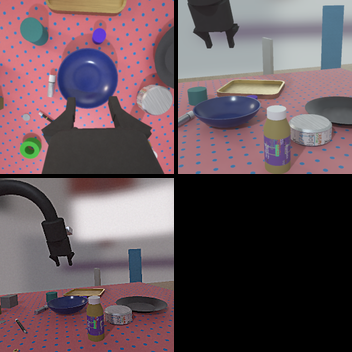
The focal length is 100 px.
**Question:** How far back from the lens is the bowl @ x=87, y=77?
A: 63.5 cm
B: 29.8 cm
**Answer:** B

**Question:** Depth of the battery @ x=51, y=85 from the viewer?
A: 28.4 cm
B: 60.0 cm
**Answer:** A

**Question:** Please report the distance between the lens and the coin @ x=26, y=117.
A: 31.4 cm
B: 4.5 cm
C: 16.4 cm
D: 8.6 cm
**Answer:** A

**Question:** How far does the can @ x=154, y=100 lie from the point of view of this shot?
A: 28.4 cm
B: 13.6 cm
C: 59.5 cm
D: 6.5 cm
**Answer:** A

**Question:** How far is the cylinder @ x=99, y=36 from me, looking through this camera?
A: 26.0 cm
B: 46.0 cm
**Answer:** A

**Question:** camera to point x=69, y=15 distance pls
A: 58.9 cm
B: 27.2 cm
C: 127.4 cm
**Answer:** B

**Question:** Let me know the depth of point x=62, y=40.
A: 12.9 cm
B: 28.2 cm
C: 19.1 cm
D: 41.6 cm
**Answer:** B

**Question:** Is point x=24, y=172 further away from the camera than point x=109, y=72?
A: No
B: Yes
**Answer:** B

